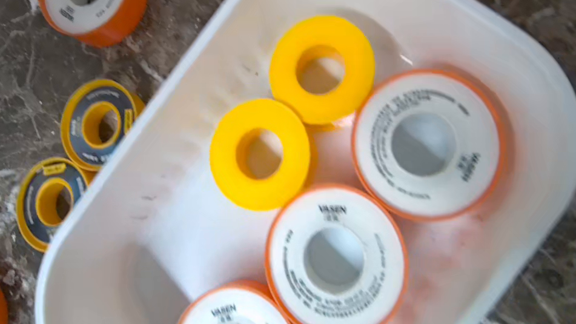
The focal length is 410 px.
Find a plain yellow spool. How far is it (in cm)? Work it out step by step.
Pixel: (259, 194)
Edges: (247, 102), (273, 208)
Size in the image = √((273 - 247)² + (208 - 102)²) = 109 px
Actual size ≈ 5.7 cm
Distance from the camera = focal length × actual size / size in the image = 410 × 5.7 / 109 = 21.4 cm
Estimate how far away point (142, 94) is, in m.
0.28
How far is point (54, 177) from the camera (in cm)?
26.9
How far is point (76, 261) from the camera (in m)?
0.22
